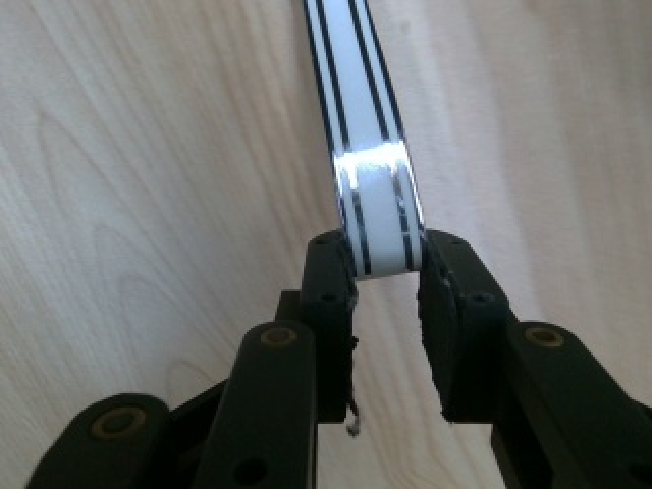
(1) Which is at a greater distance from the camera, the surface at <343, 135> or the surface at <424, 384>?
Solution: the surface at <424, 384>
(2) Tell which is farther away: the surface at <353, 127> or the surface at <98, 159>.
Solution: the surface at <98, 159>
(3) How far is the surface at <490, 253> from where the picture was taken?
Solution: 13.0 centimeters
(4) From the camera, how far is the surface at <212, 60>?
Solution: 11.2 centimeters
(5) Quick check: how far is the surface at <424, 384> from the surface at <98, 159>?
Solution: 11.5 centimeters
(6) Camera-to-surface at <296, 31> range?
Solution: 11.1 centimeters
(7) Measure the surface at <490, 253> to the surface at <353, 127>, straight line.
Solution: 6.5 centimeters
